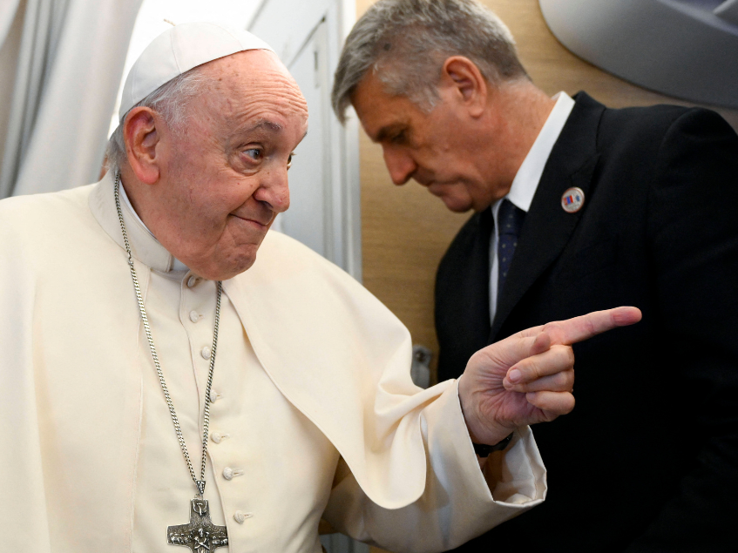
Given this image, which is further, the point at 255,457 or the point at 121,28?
the point at 121,28

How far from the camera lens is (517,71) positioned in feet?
7.77

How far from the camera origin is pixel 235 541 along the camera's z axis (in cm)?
147

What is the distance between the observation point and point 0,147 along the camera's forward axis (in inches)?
92.6

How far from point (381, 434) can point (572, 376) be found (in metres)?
0.46

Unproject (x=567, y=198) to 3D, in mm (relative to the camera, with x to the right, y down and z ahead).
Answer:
(509, -199, 2069)

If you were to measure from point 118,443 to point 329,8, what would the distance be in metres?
1.80

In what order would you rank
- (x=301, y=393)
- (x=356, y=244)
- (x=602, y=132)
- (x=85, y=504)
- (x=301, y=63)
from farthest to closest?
(x=301, y=63)
(x=356, y=244)
(x=602, y=132)
(x=301, y=393)
(x=85, y=504)

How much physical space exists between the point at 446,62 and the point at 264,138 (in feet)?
2.92

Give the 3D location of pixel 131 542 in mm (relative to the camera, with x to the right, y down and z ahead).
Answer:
(-413, 462, 1378)

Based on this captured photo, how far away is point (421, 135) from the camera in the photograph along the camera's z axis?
7.59 feet

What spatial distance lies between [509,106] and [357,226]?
2.06 ft

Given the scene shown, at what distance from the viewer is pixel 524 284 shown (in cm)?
200

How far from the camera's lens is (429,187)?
2.41 meters

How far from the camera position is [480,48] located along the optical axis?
2325mm

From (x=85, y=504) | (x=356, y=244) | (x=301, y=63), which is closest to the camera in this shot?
(x=85, y=504)

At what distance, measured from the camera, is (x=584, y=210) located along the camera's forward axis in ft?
6.71

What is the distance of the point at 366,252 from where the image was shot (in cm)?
260

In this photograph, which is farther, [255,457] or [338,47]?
[338,47]

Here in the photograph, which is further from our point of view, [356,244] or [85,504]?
[356,244]

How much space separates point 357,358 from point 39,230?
2.40 ft

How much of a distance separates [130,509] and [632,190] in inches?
53.3

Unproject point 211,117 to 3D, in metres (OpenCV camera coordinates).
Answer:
(-0.30, -0.31, 1.54)
